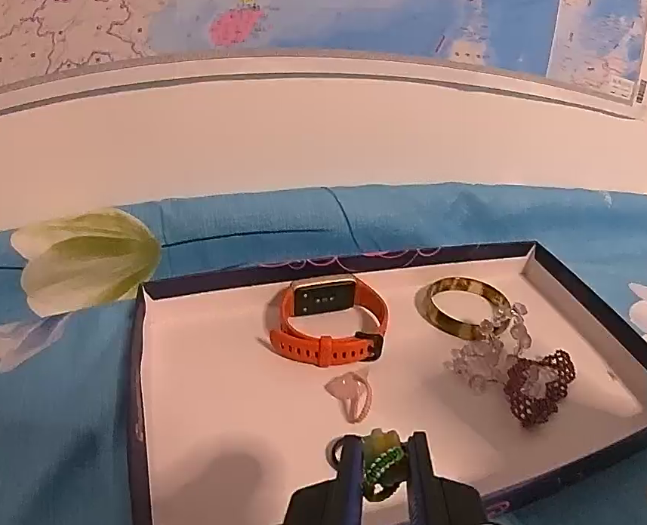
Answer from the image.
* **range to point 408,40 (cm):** 33.8
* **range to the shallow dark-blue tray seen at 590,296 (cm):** 29.3
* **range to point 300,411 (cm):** 23.0
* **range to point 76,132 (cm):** 30.6
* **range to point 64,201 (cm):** 32.6
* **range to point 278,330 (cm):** 28.4
